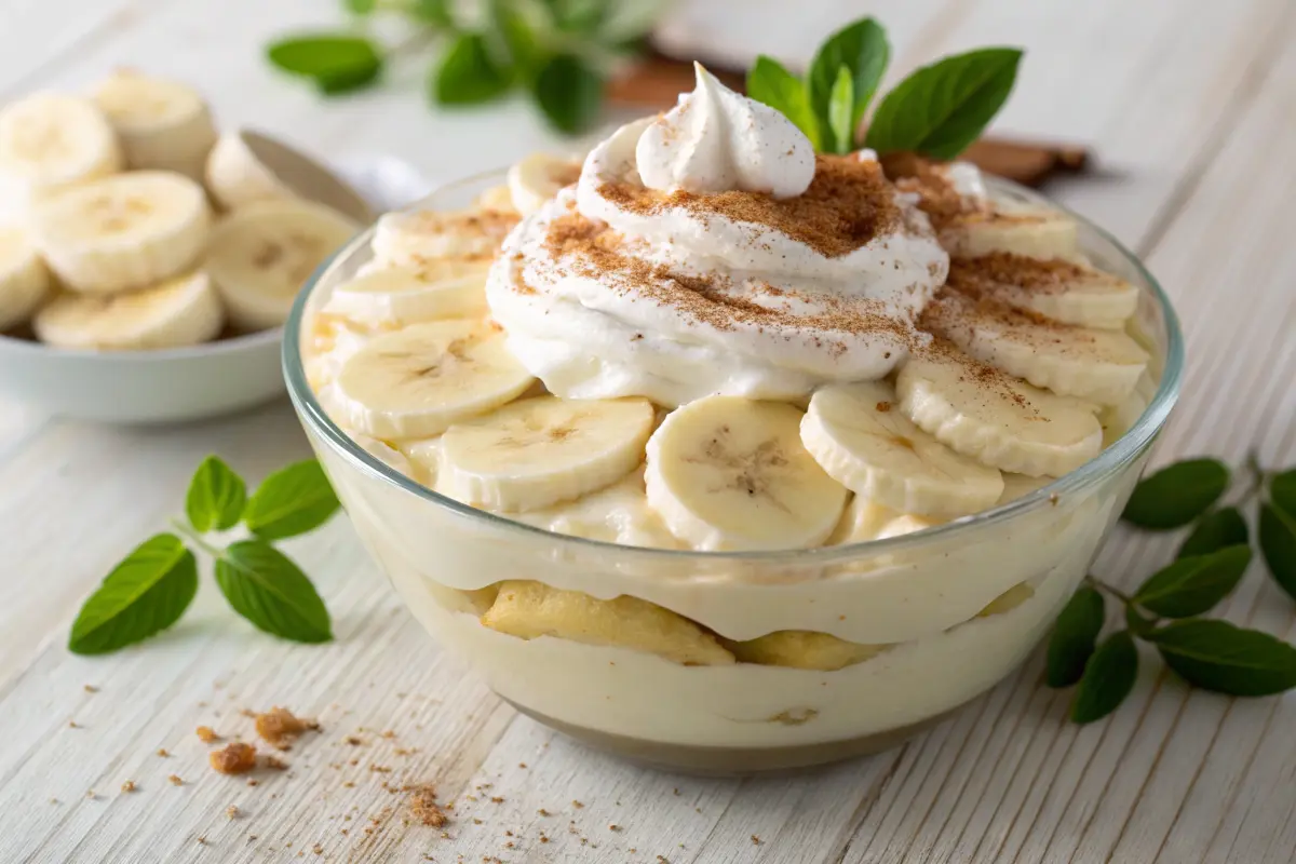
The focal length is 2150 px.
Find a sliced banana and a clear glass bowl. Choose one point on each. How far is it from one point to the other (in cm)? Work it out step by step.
Sliced banana: pixel (603, 623), depth ~ 39.0 cm
Clear glass bowl: pixel (751, 589), depth ~ 38.0 cm
Difference across the image ~ 2.7 cm
Depth difference = 39.0 - 38.0 = 1.0 cm
Distance = sqrt(difference across the image**2 + depth difference**2) = sqrt(2.7**2 + 1.0**2) = 2.9 cm
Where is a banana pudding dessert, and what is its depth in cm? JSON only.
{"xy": [731, 430], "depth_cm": 40.5}
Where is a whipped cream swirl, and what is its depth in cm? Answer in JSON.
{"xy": [715, 265], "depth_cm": 42.7}
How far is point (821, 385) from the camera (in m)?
0.414
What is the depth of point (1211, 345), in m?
0.588
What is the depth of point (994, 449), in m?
0.403
